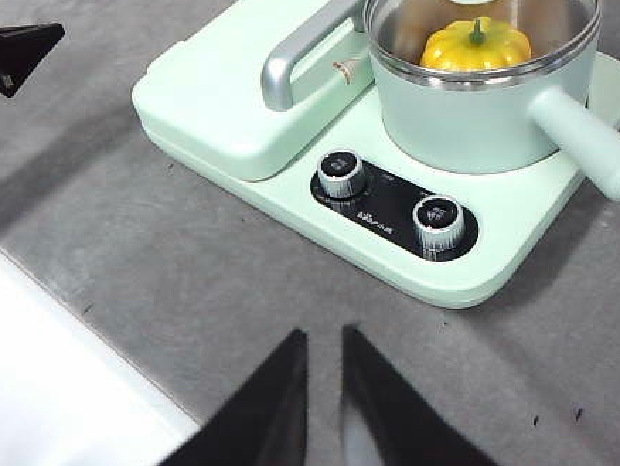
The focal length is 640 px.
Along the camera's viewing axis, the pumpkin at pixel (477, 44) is 0.46 m out.
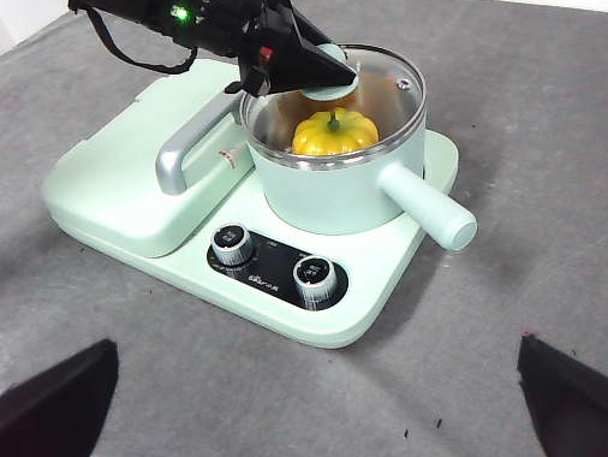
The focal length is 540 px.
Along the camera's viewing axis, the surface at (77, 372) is 0.11 m out.
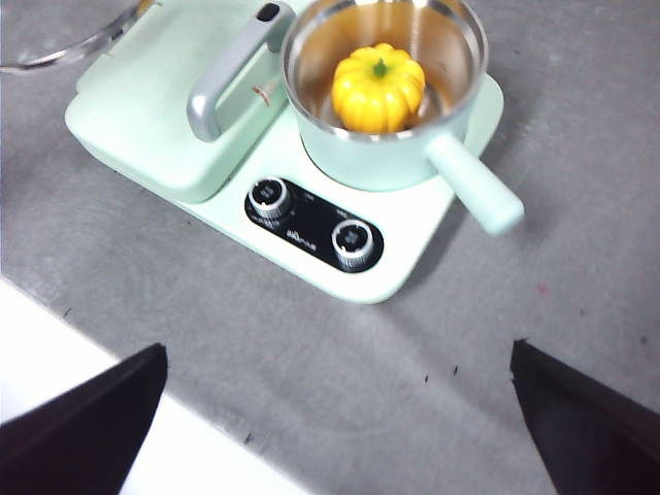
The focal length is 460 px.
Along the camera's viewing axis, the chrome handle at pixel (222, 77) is 0.38 m out.
